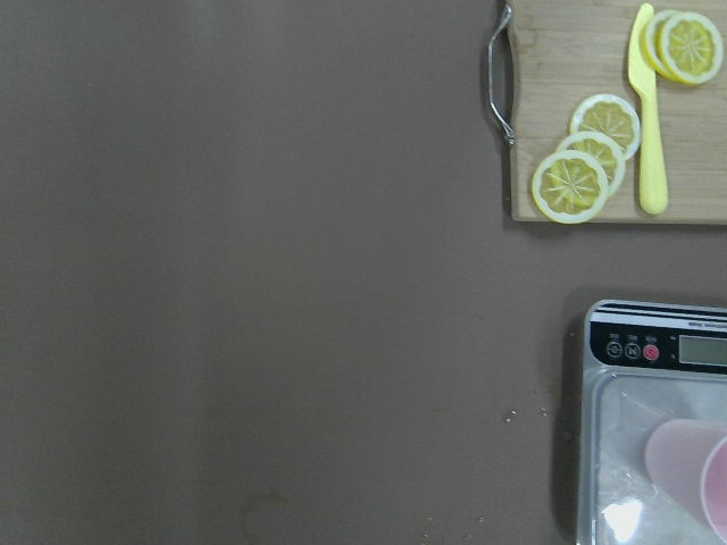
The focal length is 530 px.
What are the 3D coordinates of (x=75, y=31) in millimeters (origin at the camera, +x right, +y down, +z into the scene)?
(-239, -202, 435)

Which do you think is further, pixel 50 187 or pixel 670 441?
pixel 50 187

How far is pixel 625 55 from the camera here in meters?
0.43

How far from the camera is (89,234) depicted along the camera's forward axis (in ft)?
1.40

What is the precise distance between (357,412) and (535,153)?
0.825 ft

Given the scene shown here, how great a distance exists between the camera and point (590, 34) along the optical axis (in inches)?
16.95

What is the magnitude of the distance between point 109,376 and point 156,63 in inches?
10.16

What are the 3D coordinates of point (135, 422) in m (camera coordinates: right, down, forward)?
(-0.181, 0.117, 0.418)

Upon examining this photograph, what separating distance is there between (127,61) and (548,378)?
1.415 feet

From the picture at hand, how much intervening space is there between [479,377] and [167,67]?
0.36 metres

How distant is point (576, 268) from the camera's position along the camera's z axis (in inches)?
17.15

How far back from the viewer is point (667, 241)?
439 millimetres

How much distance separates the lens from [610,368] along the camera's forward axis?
0.41 m

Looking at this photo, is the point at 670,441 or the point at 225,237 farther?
the point at 225,237

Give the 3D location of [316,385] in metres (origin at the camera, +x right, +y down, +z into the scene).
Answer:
(-0.038, 0.088, 0.424)

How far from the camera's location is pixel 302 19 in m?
0.44

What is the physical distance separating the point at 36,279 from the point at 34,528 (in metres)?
0.20

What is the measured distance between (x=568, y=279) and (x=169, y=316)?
0.33 metres

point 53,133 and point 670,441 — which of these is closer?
point 670,441

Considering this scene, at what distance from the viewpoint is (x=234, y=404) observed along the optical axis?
0.42 m

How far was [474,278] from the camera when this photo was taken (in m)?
0.43
